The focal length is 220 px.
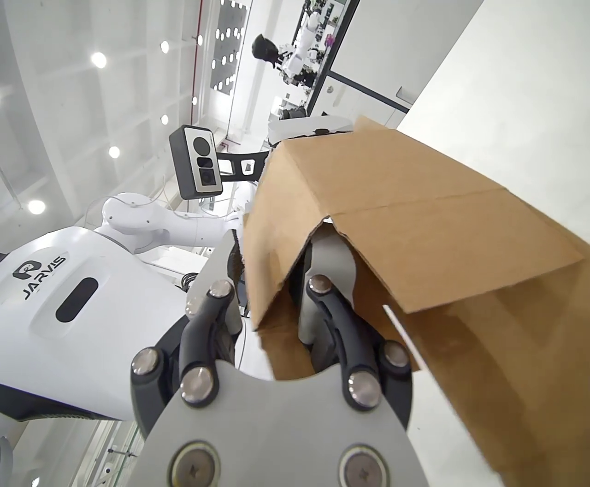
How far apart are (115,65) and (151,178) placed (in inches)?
80.15

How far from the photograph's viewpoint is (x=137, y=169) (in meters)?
4.17

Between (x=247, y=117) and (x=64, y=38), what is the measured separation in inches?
181.74

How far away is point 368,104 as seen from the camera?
2.459ft

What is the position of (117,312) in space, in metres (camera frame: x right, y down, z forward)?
(-0.243, 0.112, 0.318)

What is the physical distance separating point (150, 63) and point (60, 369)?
17.357 feet

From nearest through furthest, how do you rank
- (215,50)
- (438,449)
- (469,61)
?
(438,449) < (469,61) < (215,50)

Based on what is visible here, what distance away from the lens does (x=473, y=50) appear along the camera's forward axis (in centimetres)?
34.9

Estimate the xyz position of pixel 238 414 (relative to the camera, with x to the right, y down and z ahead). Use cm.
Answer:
(-1.1, 4.4, 5.2)

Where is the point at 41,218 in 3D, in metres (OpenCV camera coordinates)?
(-3.071, -0.219, 2.664)

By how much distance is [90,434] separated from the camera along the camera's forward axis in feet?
11.21

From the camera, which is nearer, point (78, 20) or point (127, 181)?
point (78, 20)

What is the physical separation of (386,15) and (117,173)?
4.47 metres

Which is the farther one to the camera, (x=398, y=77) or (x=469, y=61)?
(x=398, y=77)

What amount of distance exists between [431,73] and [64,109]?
3.92 m

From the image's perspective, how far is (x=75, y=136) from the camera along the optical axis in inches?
112.36

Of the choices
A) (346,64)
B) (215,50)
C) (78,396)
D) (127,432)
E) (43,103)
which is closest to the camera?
(78,396)

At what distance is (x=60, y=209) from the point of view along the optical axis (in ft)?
9.47

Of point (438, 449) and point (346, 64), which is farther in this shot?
point (346, 64)

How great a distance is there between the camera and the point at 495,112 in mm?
283

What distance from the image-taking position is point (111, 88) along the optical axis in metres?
3.21

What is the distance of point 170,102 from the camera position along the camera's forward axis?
4675 millimetres

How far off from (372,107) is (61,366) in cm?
98.2
